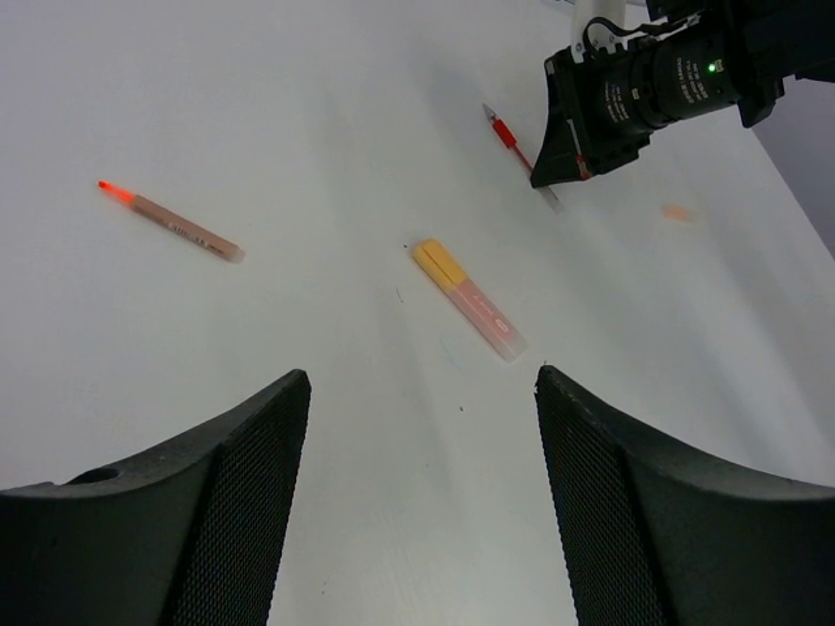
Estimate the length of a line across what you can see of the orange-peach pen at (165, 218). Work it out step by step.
Physical span ≈ 10.7 cm
Edge pixels: (98, 183), (241, 258)
Apparent span = √((241 - 98)² + (258 - 183)²) = 161 px
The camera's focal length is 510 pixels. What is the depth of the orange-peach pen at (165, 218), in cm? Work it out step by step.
Distance = focal length × physical span / apparent span = 510 × 10.7 / 161 = 33.9 cm
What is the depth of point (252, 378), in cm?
33.1
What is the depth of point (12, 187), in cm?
32.9
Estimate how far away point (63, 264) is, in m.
0.320
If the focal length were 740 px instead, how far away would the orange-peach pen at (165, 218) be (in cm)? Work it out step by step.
Distance = focal length × physical span / apparent span = 740 × 10.7 / 161 = 49.2 cm
